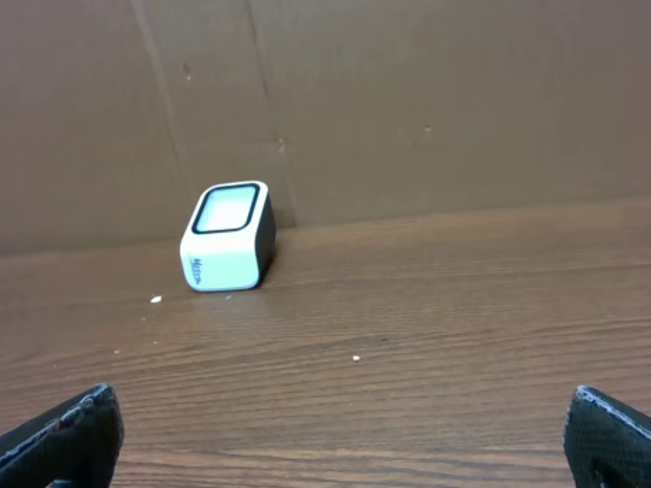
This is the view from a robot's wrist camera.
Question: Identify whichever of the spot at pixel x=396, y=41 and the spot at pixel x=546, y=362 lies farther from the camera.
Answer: spot at pixel x=396, y=41

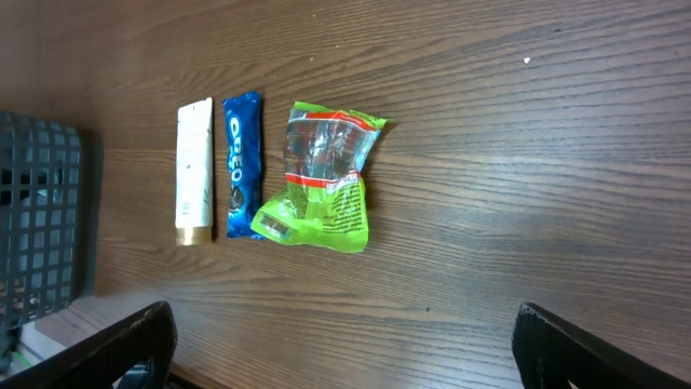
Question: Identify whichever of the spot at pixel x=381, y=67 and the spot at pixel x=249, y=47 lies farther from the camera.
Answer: spot at pixel x=249, y=47

